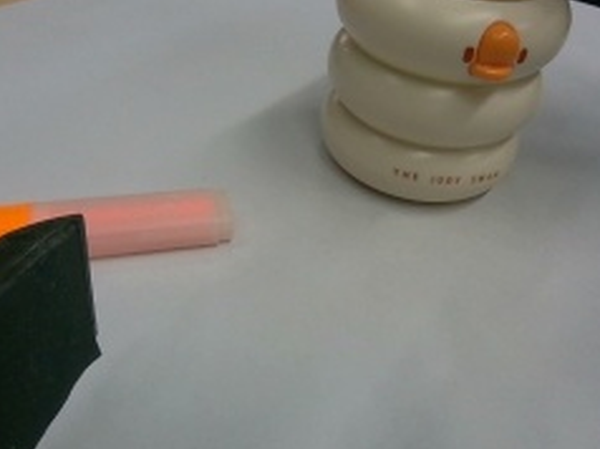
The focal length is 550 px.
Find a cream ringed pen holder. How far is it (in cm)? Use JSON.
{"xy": [439, 56], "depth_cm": 21.5}
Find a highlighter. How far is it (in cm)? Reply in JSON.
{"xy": [165, 220], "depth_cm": 22.7}
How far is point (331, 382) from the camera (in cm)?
19.3
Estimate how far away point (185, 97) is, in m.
0.32
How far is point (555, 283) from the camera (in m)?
0.24
